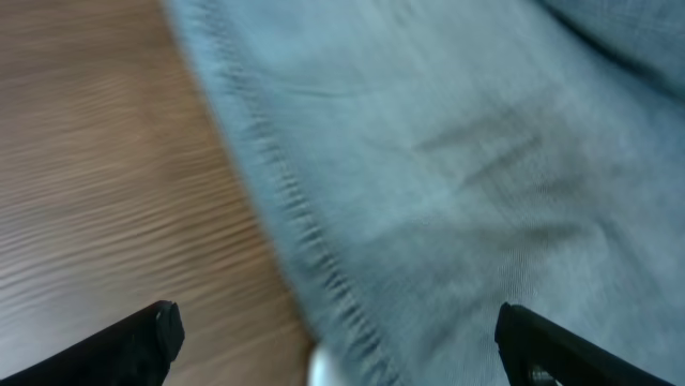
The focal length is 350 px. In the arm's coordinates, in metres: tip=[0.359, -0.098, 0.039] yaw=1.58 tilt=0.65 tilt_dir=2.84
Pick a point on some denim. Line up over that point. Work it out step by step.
Denim: at (453, 132)
Going straight down, the gripper lands at: (311, 297)
Error right in the picture: about 0.069 m
Error up in the picture: about 0.077 m
Picture right, in the arm's axes = (cos(yaw), sin(yaw)) = (cos(1.58), sin(1.58)) = (-0.009, 1.000)
Picture up, in the arm's axes = (-sin(yaw), cos(yaw)) = (-1.000, -0.009)
Move = error right * picture right + error up * picture up = 0.069 * (-0.009, 1.000) + 0.077 * (-1.000, -0.009) = (-0.078, 0.068) m
New position = tip + move = (0.359, -0.098) + (-0.078, 0.068) = (0.281, -0.030) m
Length of the move = sqrt((-0.078)^2 + 0.068^2) = 0.103 m
Lined up already (within 0.02 m)? 0.103 >= 0.02, so no
